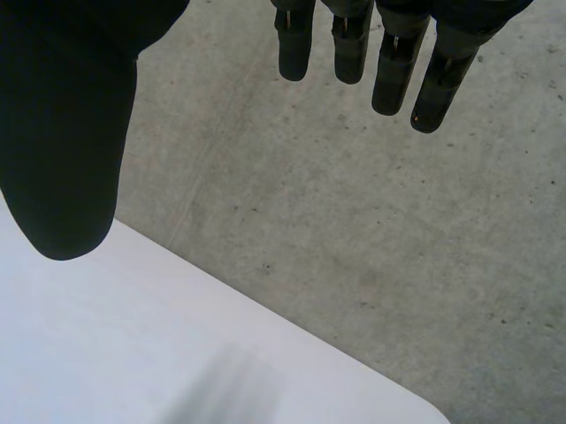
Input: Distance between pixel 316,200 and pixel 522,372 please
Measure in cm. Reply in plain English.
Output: Straight-line distance, pixel 316,200 to pixel 522,372: 49.8 cm.
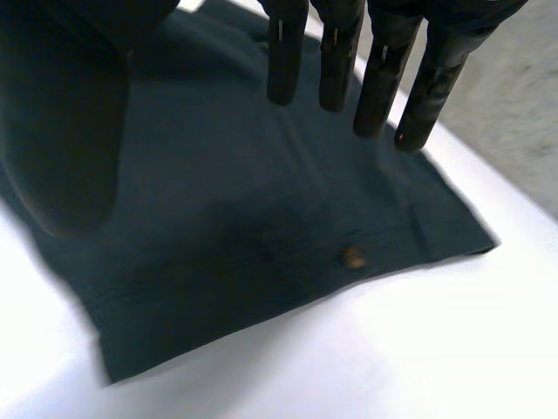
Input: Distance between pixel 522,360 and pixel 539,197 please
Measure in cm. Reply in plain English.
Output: Straight-line distance, pixel 522,360 to pixel 539,197: 43.0 cm.
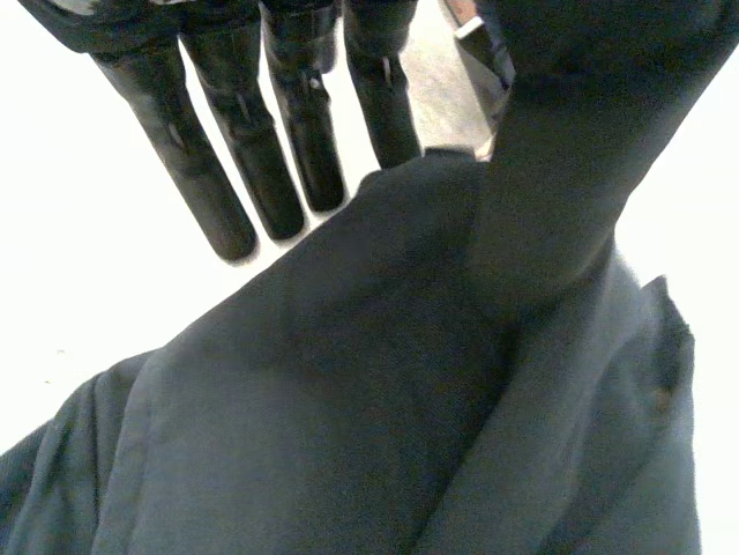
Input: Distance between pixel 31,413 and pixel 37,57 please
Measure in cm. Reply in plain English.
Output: Straight-line distance, pixel 31,413 to pixel 37,57: 48.1 cm.
